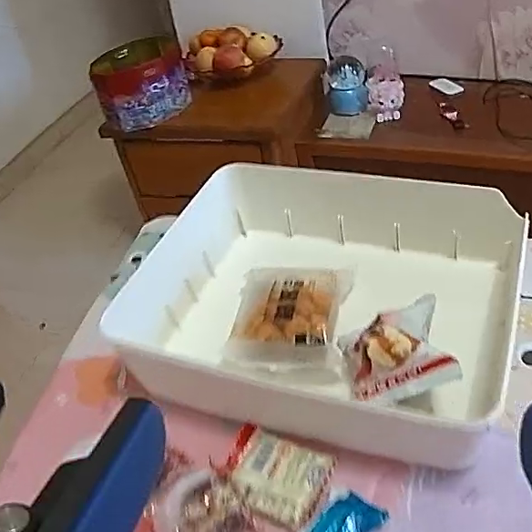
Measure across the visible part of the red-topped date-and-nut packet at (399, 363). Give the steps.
Physical size ≈ 6.7 cm
Edges: (381, 312), (411, 395)
Size in the image = sqrt((411 - 381)^2 + (395 - 312)^2) = 88 px
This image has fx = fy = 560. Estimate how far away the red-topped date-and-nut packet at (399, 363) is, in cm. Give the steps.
Distance = focal length * physical size / size in the image = 560 * 6.7 / 88 = 42.6 cm
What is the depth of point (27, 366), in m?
1.367
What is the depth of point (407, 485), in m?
0.383
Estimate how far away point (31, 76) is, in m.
2.156
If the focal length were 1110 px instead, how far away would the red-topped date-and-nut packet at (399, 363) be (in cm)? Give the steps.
Distance = focal length * physical size / size in the image = 1110 * 6.7 / 88 = 84.5 cm
